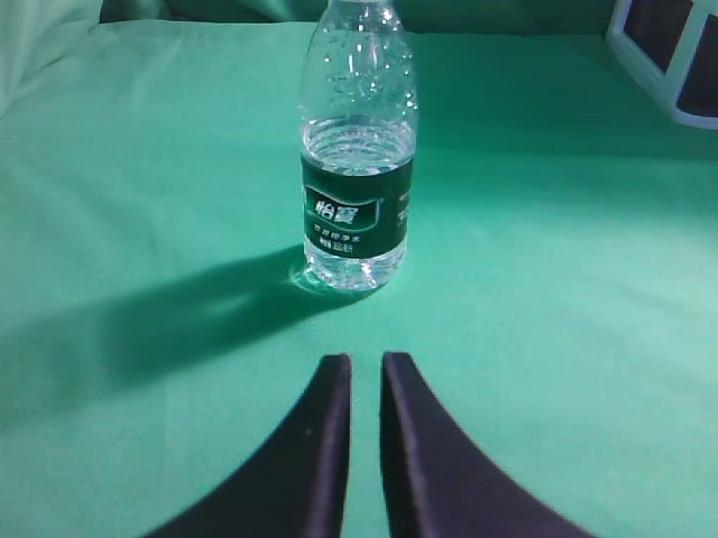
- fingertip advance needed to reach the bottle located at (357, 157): 6.3 inches
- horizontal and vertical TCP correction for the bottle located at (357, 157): left by 0.2 inches, up by 0.8 inches
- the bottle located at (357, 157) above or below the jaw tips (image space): above
